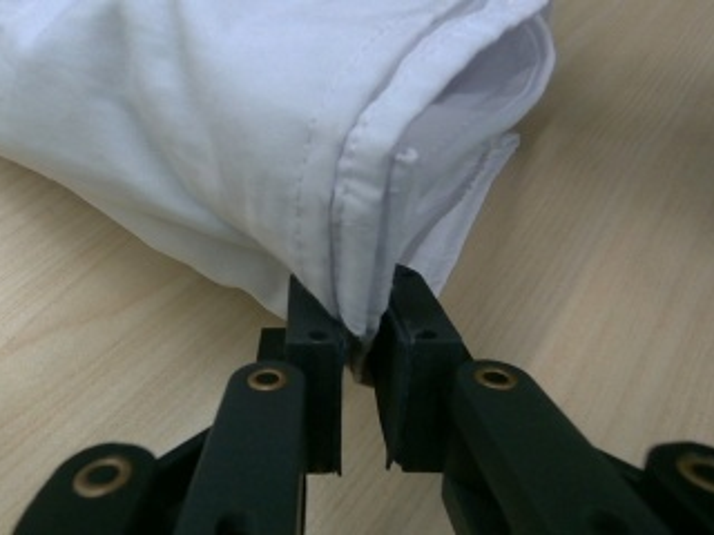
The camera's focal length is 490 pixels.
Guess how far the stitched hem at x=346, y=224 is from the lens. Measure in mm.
Roughly 82 millimetres
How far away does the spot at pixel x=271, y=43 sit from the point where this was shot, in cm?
Roughly 8.5 centimetres
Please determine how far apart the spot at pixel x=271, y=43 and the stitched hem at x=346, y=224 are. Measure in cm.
Roughly 3.6 centimetres
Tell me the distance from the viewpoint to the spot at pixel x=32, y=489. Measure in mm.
Roughly 113 millimetres
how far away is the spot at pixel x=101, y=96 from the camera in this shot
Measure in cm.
Roughly 11.6 centimetres
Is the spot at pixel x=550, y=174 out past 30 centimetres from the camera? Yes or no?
No
